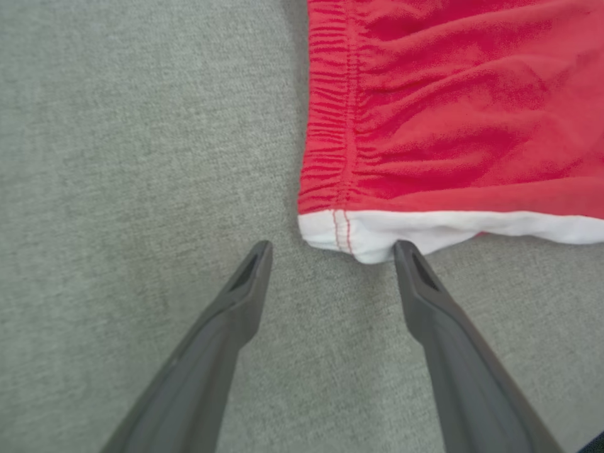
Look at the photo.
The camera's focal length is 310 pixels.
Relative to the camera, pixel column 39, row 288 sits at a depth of 3.7 inches.
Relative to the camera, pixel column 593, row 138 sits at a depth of 5.2 inches.
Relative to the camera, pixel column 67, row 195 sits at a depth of 4.0 inches.
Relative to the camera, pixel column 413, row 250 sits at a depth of 3.7 inches.
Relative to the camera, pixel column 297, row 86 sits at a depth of 4.8 inches.
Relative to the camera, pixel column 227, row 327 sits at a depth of 2.8 inches.
